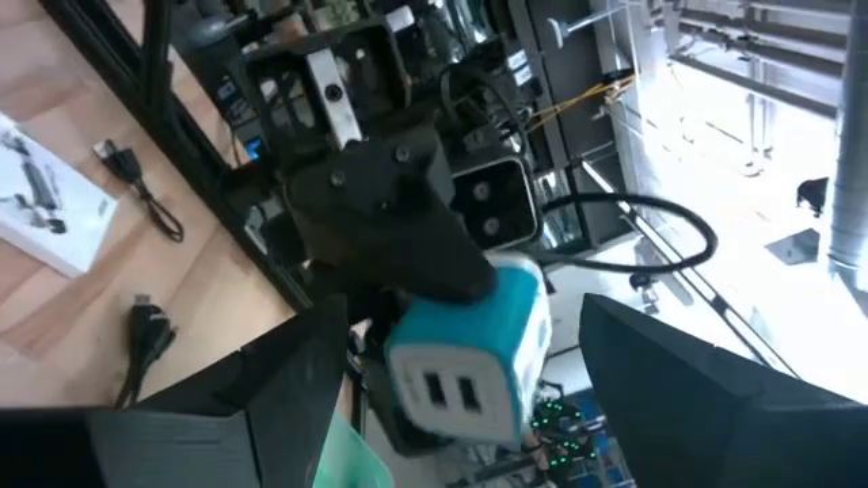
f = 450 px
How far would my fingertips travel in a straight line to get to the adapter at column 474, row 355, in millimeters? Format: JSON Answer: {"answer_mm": 15}
